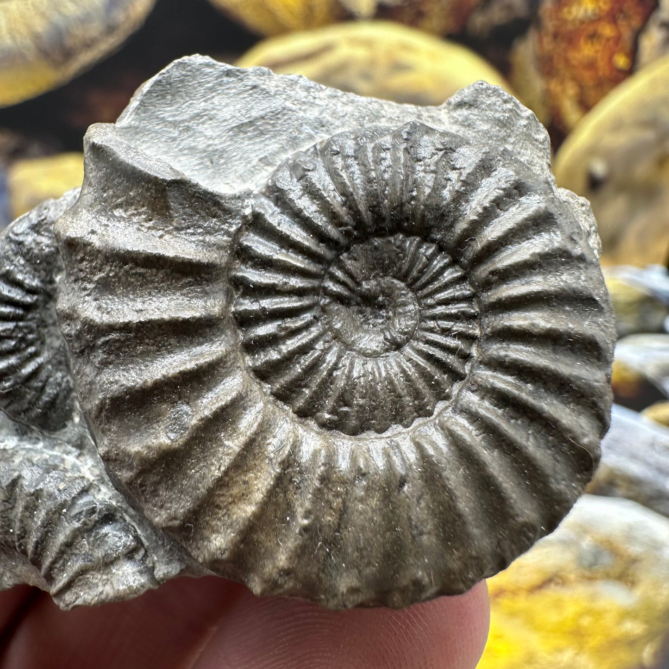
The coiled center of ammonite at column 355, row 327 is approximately 1.8 centimetres in width.
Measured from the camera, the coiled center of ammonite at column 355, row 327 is 7.2 centimetres away.
